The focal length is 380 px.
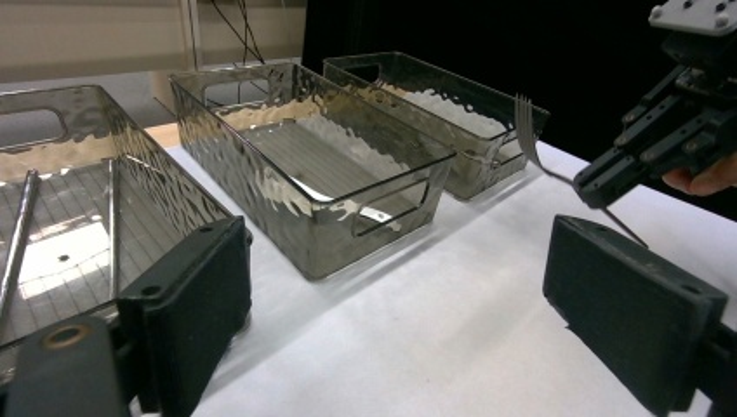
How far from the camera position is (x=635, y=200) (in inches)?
18.48

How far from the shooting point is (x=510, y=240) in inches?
14.46

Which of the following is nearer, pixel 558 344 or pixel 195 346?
pixel 195 346

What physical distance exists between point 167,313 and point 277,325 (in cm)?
20.1

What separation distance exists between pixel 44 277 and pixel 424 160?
309 mm

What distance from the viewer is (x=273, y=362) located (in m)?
0.232

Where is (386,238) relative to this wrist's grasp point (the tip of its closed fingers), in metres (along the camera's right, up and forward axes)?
(0.006, -0.018, 0.212)

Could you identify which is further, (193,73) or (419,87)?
(419,87)

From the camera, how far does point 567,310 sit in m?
0.085

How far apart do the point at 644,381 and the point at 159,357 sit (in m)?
0.086

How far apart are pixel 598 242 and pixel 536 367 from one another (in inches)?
8.56

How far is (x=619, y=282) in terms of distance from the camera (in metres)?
0.071

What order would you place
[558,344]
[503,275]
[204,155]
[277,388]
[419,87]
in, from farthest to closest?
[419,87]
[204,155]
[503,275]
[558,344]
[277,388]

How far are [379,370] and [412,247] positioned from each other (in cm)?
12.5

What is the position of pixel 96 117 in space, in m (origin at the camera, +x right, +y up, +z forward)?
(-0.253, 0.085, 0.348)

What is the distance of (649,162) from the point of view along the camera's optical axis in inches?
9.76

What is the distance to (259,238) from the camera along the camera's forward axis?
31.9 centimetres

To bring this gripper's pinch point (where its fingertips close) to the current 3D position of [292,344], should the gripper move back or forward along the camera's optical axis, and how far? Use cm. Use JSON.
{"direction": "forward", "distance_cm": 13.0}

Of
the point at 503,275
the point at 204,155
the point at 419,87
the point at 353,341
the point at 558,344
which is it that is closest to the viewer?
the point at 353,341

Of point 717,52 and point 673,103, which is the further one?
point 673,103

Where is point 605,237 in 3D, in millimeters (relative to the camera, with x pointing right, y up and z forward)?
(50, -6, 78)

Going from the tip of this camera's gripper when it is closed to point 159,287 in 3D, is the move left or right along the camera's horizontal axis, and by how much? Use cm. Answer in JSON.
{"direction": "left", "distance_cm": 4.7}

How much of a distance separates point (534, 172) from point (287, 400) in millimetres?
416

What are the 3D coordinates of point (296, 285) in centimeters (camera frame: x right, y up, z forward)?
(-5.4, -5.8, 28.3)

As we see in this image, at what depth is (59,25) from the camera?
116.6 cm

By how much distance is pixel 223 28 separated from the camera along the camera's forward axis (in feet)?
4.622

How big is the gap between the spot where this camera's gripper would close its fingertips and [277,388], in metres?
0.157
